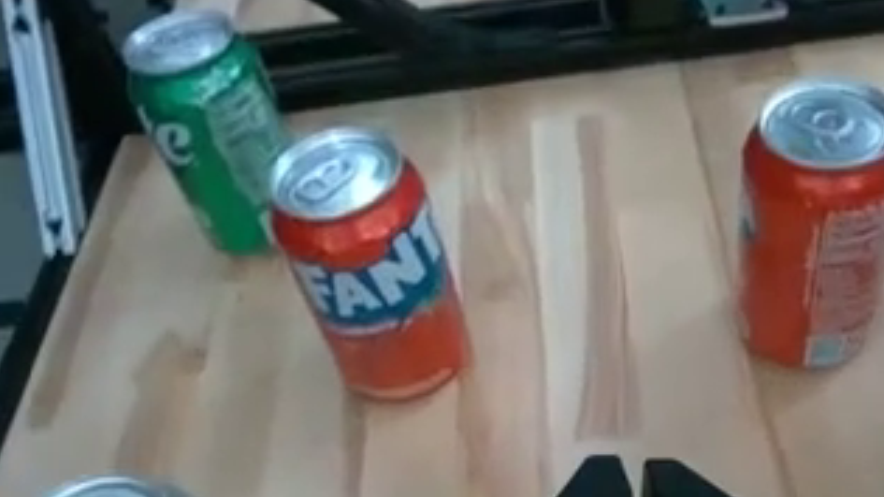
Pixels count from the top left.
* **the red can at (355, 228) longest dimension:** 0.124 metres
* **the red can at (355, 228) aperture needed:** 0.059 metres
